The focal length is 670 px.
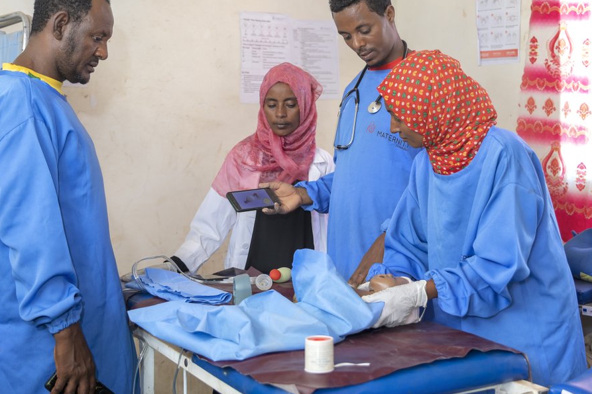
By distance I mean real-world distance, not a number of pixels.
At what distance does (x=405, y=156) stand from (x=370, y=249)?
31 centimetres

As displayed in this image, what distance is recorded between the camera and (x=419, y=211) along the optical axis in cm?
178

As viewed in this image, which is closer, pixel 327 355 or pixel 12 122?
pixel 327 355

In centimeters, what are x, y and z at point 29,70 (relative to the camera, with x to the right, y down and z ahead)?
(-65, -31, 163)

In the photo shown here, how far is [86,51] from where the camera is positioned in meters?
1.70

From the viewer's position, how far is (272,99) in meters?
2.59

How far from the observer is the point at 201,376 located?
138 centimetres

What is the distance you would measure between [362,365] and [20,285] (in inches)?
31.8

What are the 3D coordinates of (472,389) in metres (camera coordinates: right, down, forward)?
(0.33, 0.36, 1.25)

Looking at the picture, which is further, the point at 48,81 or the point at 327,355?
the point at 48,81

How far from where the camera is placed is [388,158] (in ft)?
6.86

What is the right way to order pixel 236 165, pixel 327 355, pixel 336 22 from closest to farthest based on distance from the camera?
pixel 327 355 → pixel 336 22 → pixel 236 165

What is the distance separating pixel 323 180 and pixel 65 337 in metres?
1.16

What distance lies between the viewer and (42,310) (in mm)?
1476

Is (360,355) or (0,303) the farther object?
(0,303)

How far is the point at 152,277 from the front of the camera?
6.60 ft

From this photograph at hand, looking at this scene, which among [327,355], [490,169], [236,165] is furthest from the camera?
[236,165]

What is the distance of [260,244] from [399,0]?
6.64 feet

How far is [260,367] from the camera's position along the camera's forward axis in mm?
1205

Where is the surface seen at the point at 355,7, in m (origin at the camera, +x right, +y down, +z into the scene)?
(0.19, -0.60, 2.11)

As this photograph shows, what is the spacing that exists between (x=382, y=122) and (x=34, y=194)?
108 centimetres

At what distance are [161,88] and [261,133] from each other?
742mm

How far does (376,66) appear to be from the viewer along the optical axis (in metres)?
2.18
